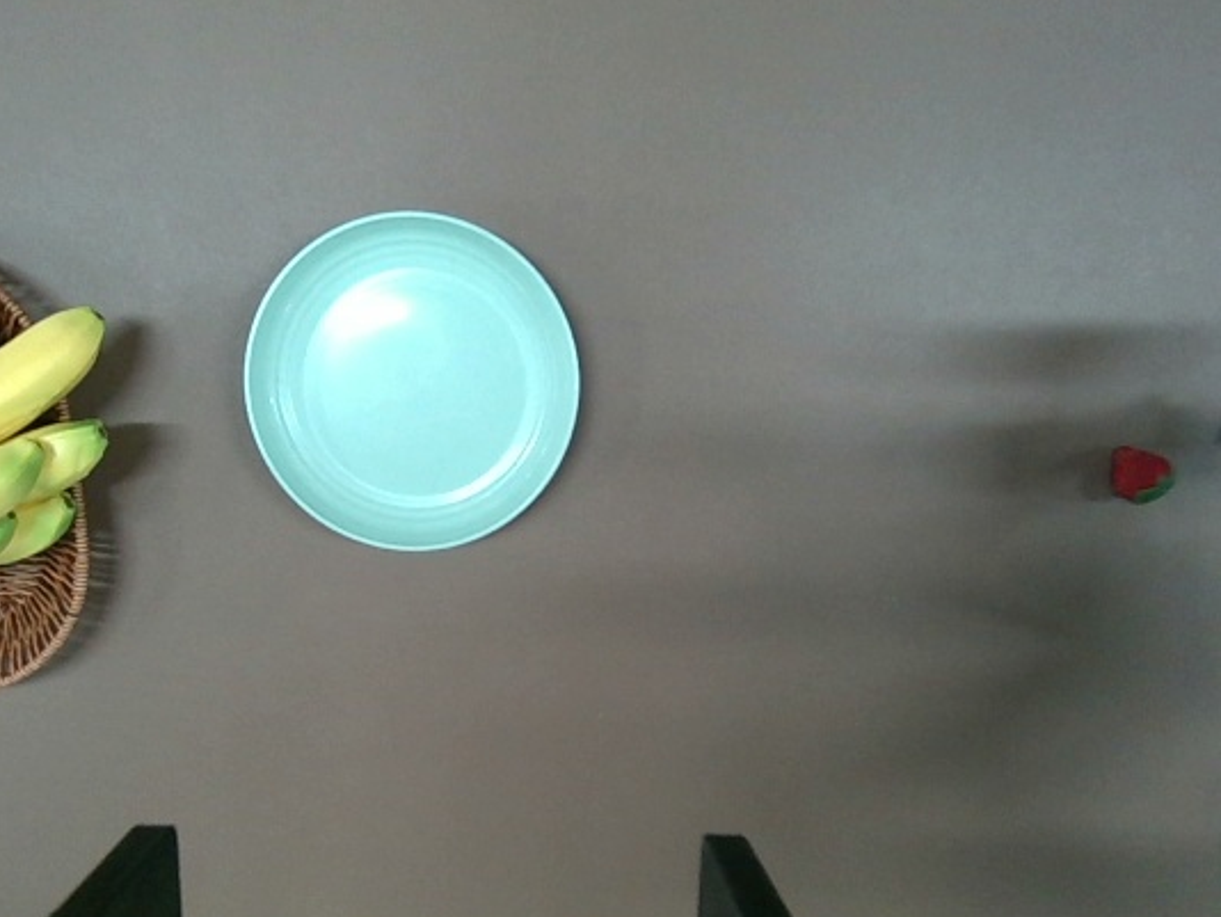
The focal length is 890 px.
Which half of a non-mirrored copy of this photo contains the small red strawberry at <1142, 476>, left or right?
Right

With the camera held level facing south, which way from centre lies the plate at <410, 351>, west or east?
East

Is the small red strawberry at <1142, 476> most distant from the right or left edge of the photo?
Left

